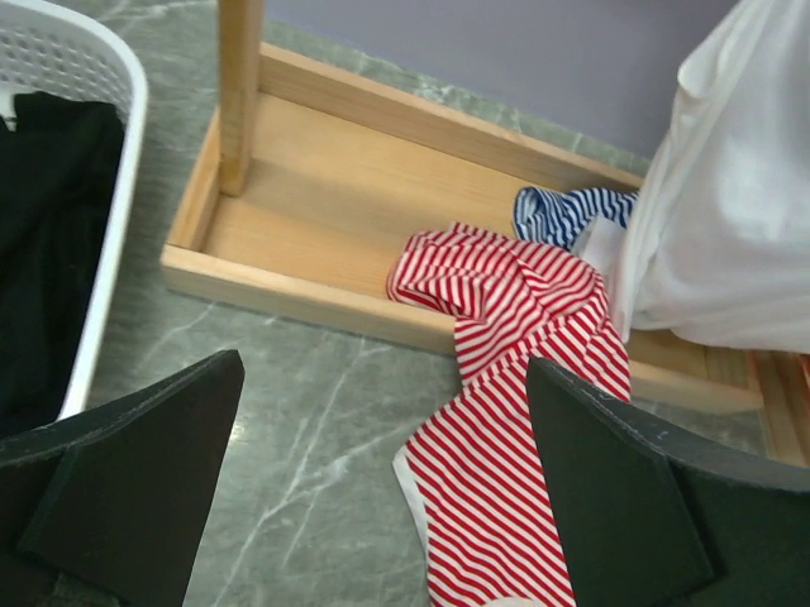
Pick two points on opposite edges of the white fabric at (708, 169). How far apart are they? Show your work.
Actual size ~ 21.7 cm
Edges: (708, 36), (708, 344)
Size in pixels = 344 - 36 = 308 px
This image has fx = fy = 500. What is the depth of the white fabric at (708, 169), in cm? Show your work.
Depth = focal length * actual size / size in pixels = 500 * 21.7 / 308 = 35.2 cm
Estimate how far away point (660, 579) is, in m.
0.074
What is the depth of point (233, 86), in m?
0.317
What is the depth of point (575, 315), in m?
0.387
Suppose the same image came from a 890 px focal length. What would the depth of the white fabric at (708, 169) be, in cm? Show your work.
Depth = focal length * actual size / size in pixels = 890 * 21.7 / 308 = 62.7 cm
